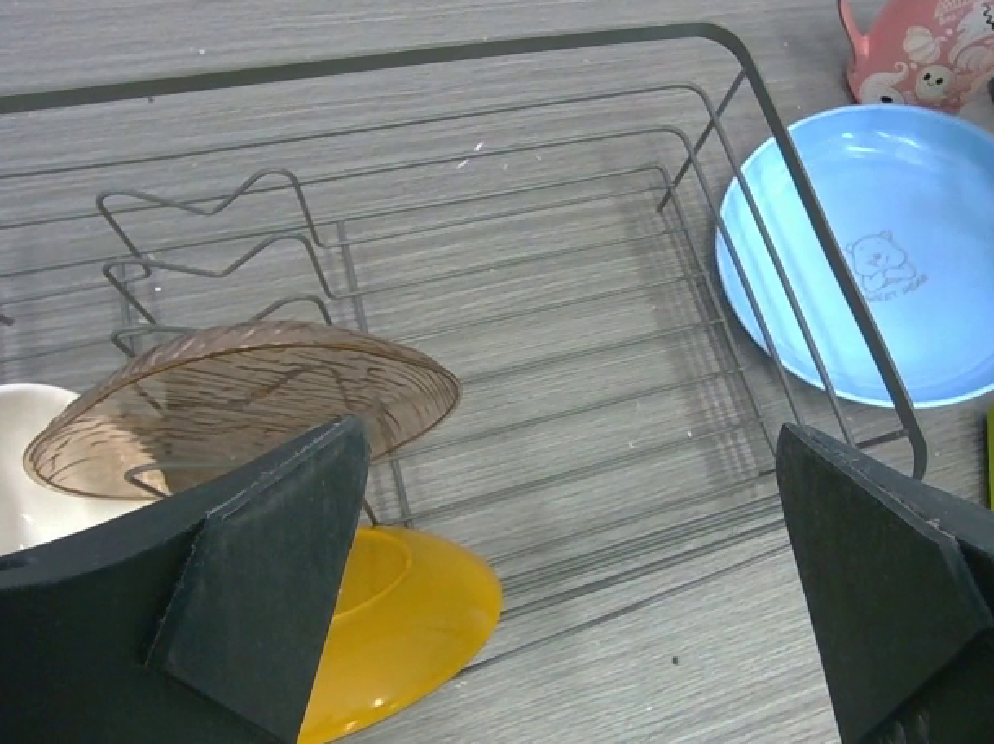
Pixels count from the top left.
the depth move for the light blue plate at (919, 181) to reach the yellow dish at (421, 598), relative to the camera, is closer
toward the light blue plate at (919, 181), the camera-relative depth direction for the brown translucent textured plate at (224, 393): farther
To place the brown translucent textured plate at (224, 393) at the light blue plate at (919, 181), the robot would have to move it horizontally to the right in the image.
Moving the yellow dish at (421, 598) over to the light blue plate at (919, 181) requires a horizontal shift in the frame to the right.
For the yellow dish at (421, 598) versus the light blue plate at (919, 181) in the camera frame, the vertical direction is down.
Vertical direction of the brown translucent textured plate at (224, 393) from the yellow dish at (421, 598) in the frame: up
